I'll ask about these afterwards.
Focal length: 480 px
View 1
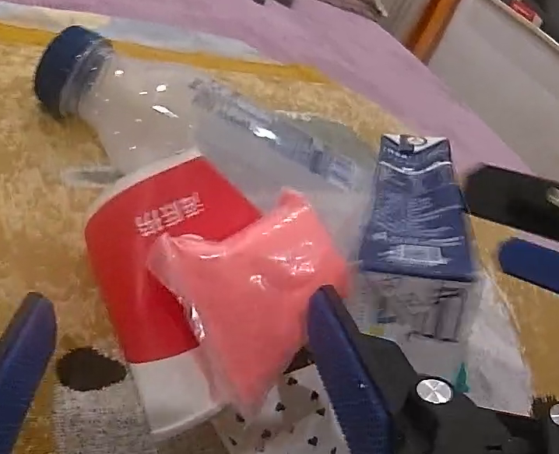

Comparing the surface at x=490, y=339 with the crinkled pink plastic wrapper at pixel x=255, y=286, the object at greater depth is the surface at x=490, y=339.
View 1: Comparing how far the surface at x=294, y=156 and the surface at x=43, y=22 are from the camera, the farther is the surface at x=43, y=22.
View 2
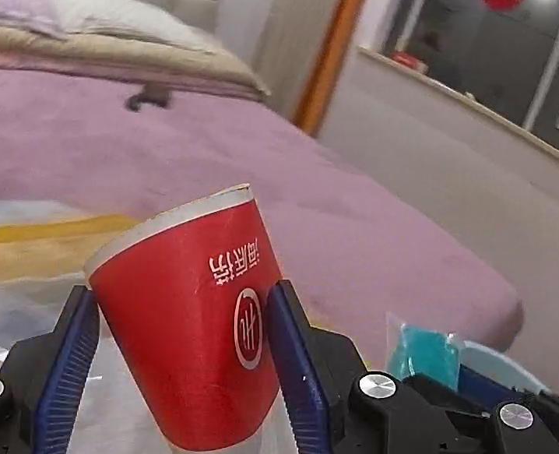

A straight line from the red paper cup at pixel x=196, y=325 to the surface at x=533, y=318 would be 2.15 meters long.
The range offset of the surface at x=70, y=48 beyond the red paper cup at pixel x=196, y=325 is 1.30 meters.
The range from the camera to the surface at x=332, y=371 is 0.09 meters.
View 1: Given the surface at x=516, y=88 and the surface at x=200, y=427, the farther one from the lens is the surface at x=516, y=88.
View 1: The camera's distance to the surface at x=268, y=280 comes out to 0.13 meters.
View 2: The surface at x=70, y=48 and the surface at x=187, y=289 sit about 1.58 meters from each other.
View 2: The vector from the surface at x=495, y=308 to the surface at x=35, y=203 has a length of 1.15 meters.
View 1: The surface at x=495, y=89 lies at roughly 2.13 meters from the camera.
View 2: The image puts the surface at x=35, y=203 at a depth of 0.39 meters.
